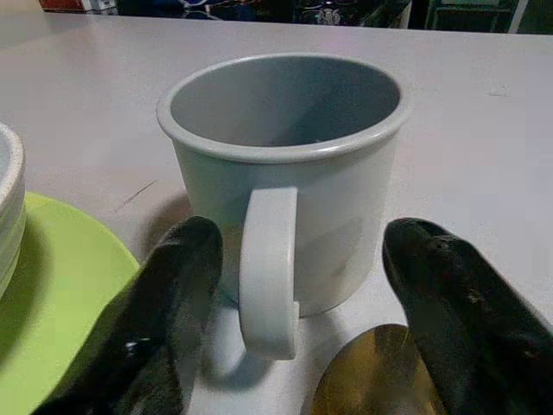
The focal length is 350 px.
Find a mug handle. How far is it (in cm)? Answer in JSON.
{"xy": [269, 267], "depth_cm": 8.2}
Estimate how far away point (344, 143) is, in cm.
9.4
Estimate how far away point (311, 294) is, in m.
0.127
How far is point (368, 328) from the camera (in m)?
0.123
